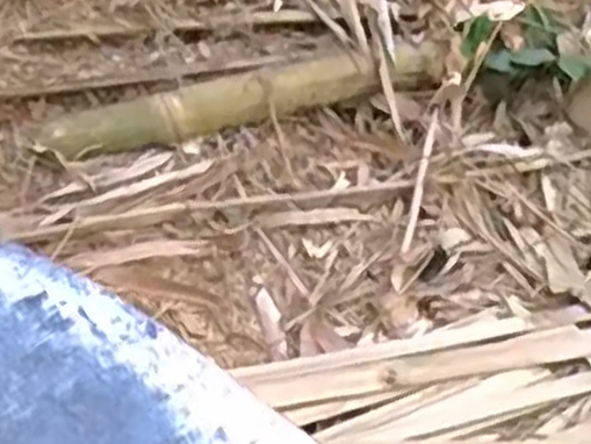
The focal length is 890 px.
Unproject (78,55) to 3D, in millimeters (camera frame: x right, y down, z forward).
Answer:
(-273, -210, 1107)

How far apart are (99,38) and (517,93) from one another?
578 millimetres

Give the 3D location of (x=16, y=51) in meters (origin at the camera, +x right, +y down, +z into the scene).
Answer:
(-0.343, -0.210, 1.076)

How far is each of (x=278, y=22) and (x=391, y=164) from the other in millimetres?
240

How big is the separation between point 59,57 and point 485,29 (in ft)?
1.837

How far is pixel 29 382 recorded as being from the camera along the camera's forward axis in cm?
11.5

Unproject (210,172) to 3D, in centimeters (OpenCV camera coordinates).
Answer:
(-10.5, -6.1, 109.7)

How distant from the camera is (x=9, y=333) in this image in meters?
0.117

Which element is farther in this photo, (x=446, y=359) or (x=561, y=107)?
(x=561, y=107)

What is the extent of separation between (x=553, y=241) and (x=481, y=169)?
126mm

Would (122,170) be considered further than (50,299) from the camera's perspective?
Yes

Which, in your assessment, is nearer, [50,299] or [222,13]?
[50,299]

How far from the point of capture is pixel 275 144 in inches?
44.69

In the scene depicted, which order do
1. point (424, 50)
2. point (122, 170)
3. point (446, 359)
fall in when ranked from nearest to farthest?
1. point (446, 359)
2. point (122, 170)
3. point (424, 50)

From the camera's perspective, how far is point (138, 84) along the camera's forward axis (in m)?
1.114

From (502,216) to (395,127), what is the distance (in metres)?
0.178

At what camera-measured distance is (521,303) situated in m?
1.048

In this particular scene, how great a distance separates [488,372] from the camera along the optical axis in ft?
3.110

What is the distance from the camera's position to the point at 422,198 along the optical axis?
111.1 centimetres

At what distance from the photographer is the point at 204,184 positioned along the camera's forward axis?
1.086m

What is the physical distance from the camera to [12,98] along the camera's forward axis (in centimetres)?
104.4

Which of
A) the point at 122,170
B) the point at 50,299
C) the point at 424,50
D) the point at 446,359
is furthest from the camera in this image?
the point at 424,50

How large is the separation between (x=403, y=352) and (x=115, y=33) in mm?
529
